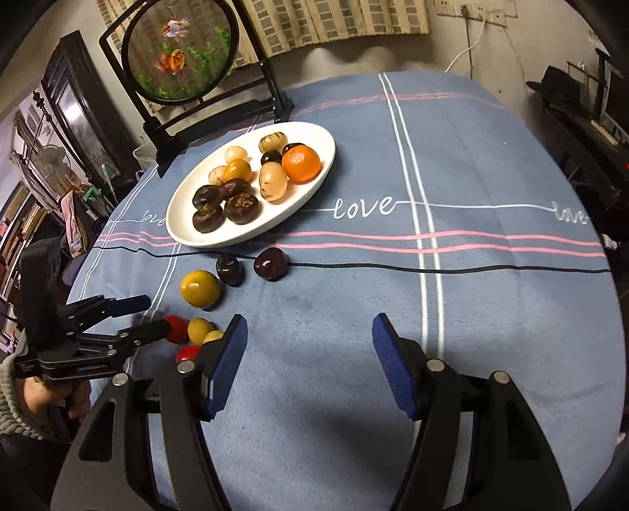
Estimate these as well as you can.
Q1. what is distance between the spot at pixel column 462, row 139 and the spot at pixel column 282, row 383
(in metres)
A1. 0.347

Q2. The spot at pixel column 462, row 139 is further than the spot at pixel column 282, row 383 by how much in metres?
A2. 0.082

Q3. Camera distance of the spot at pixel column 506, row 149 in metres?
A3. 0.216

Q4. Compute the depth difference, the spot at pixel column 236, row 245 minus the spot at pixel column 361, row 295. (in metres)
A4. 0.080

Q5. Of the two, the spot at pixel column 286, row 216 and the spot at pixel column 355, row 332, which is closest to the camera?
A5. spot at pixel column 355, row 332

